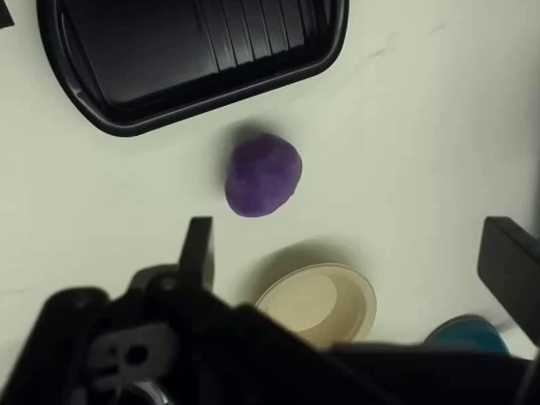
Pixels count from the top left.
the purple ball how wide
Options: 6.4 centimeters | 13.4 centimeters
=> 6.4 centimeters
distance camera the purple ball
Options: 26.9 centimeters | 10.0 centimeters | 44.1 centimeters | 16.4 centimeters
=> 44.1 centimeters
